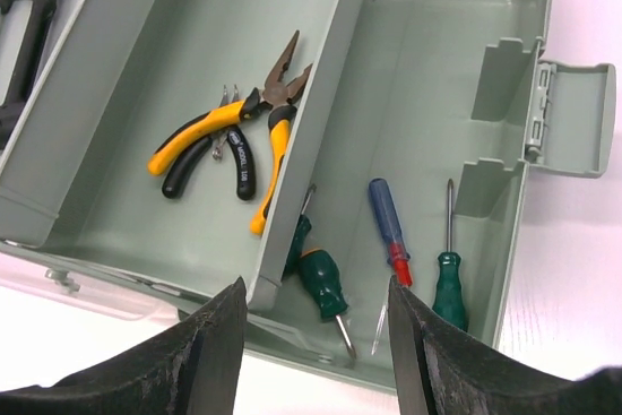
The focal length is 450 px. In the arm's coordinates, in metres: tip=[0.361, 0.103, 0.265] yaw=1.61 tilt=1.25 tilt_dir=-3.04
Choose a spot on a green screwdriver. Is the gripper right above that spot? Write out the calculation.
Green screwdriver: at (322, 273)
Spot straight below the gripper: (384, 361)
Gap right in the image: about -0.045 m
Gap up in the image: about 0.072 m
Image right, in the arm's axes = (cos(yaw), sin(yaw)) = (cos(1.61), sin(1.61)) = (-0.039, 0.999)
Image up, in the arm's axes = (-sin(yaw), cos(yaw)) = (-0.999, -0.039)
Move = gap right * image right + gap up * image up = -0.045 * (-0.039, 0.999) + 0.072 * (-0.999, -0.039) = (-0.070, -0.048) m
Target = tip + move = (0.361, 0.103) + (-0.070, -0.048) = (0.291, 0.055) m
Distance to move = sqrt((-0.070)^2 + (-0.048)^2) = 0.085 m
Lined up (within 0.02 m)? 0.085 >= 0.02, so no
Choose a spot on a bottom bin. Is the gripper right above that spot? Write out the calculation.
Bottom bin: at (433, 63)
Spot straight below the gripper: (384, 361)
Gap right in the image: about 0.068 m
Gap up in the image: about 0.293 m
Image right, in the arm's axes = (cos(yaw), sin(yaw)) = (cos(1.61), sin(1.61)) = (-0.039, 0.999)
Image up, in the arm's axes = (-sin(yaw), cos(yaw)) = (-0.999, -0.039)
Move = gap right * image right + gap up * image up = 0.068 * (-0.039, 0.999) + 0.293 * (-0.999, -0.039) = (-0.295, 0.057) m
Target = tip + move = (0.361, 0.103) + (-0.295, 0.057) = (0.066, 0.160) m
Distance to move = sqrt((-0.295)^2 + 0.057^2) = 0.300 m
Lined up (within 0.02 m)? 0.300 >= 0.02, so no
